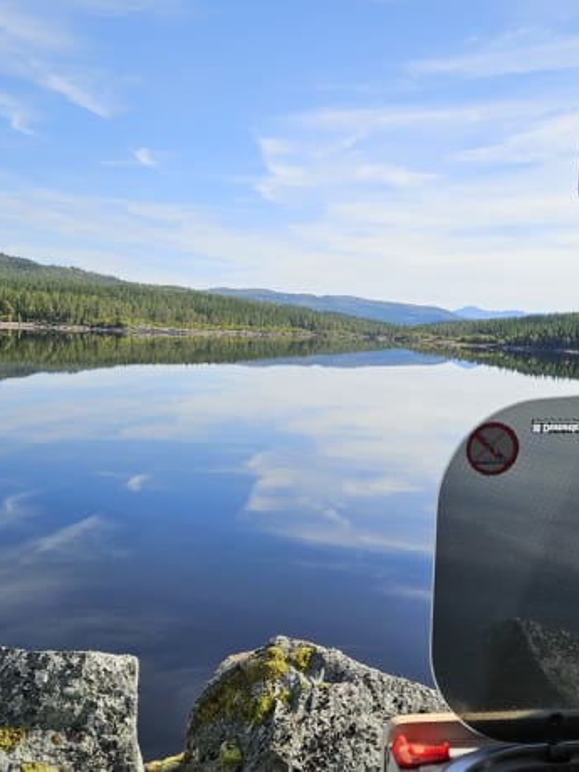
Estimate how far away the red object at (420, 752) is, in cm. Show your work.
Endpoints: (390, 749), (450, 759)
Real size ≈ 5.9 cm
Size in the image = √((450 − 390)² + (759 − 749)²) = 61 px
Focal length ≈ 850 px
Depth = focal length × real size / size in the image = 850 × 5.9 / 61 = 82.2 cm
